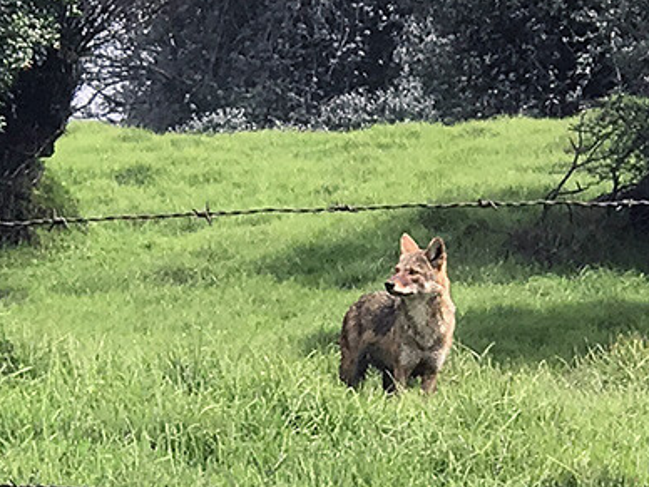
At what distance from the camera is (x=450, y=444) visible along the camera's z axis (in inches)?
295

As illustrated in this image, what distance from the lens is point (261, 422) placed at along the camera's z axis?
8.10 m

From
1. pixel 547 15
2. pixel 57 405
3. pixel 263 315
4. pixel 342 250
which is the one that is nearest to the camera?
pixel 57 405

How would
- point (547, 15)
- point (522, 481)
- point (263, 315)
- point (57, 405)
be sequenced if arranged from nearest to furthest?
point (522, 481), point (57, 405), point (263, 315), point (547, 15)

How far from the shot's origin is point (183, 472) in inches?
284

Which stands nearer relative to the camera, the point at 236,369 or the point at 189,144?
the point at 236,369

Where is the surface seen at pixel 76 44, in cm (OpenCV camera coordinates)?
(-436, -351, 2594)

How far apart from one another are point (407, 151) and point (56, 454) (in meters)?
24.0

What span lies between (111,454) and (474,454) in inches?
72.2

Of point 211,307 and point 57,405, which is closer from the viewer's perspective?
point 57,405

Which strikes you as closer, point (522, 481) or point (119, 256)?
point (522, 481)

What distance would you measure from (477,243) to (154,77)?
34624 mm

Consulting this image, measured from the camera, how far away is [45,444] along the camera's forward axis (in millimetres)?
7549

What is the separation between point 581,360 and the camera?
1290 cm

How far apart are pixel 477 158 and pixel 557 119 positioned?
5.43 metres

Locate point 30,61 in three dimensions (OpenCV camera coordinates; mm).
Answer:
(-4519, -2816, 22795)

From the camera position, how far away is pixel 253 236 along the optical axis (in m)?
23.6

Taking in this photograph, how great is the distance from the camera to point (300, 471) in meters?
7.30

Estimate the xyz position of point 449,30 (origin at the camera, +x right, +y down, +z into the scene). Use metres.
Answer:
(2.67, -4.56, 31.11)

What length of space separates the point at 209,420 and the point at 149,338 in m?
5.57

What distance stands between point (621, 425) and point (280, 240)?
15.0m

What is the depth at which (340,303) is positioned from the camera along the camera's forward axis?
18527 millimetres

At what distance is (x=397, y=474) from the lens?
713 cm
